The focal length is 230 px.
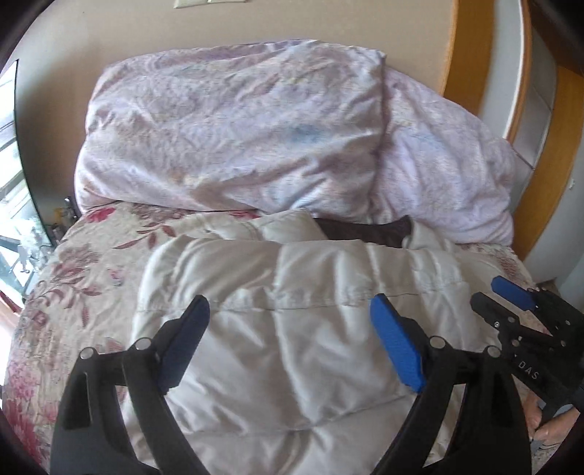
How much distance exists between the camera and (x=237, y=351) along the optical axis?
15.8 cm

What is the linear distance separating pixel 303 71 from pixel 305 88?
0.03m

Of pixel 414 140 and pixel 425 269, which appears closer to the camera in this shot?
pixel 425 269

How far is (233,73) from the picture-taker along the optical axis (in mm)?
300

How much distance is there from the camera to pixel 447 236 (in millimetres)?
429

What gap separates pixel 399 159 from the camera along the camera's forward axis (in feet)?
1.28

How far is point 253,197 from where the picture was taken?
0.36 meters

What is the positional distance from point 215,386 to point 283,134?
1.153ft

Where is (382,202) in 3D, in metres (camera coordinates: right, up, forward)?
(0.180, 0.072, 0.412)

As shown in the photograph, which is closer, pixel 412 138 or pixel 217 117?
pixel 217 117

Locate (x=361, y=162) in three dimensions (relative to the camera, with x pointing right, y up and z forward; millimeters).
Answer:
(127, 138, 372)

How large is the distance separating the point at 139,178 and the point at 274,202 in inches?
9.74

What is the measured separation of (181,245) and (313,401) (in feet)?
0.65

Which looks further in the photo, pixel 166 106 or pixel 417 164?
pixel 417 164

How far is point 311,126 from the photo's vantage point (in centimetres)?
33.7

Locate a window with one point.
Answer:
(11, 183)

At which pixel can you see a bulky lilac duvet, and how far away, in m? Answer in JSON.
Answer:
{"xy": [237, 139], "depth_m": 0.339}

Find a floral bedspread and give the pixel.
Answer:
(73, 274)

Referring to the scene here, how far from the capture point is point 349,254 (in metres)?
0.23

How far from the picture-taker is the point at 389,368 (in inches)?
6.07
